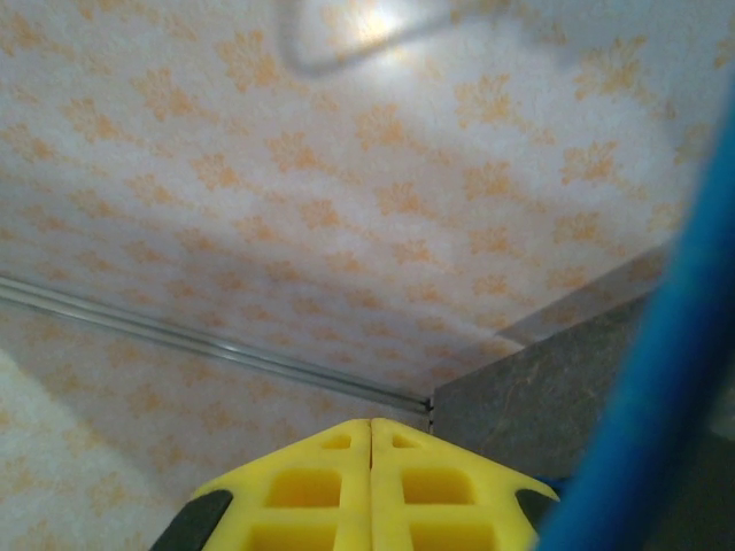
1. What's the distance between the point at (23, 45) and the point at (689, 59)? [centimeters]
53.0 cm
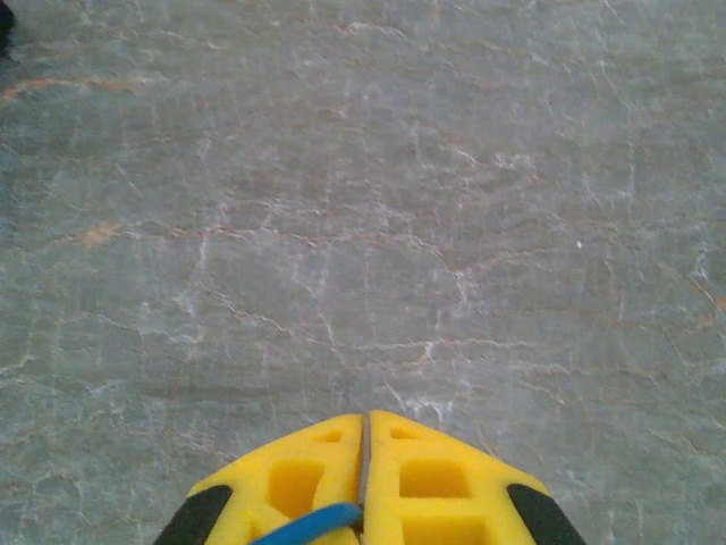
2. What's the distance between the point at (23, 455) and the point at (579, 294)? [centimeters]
30.3 cm
